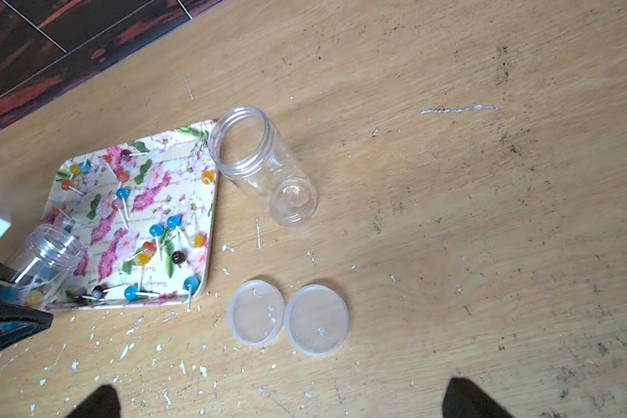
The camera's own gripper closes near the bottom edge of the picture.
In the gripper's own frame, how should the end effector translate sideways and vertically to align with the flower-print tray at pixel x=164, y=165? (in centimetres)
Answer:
15.1 centimetres left; 6.4 centimetres down.
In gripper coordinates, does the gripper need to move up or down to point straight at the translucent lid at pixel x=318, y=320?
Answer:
Down.
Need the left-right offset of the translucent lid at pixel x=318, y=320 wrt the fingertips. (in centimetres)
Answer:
3.5 centimetres right.
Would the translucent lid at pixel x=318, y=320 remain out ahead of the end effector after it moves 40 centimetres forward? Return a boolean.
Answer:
False
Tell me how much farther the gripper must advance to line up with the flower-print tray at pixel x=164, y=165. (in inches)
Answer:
14.1 inches.
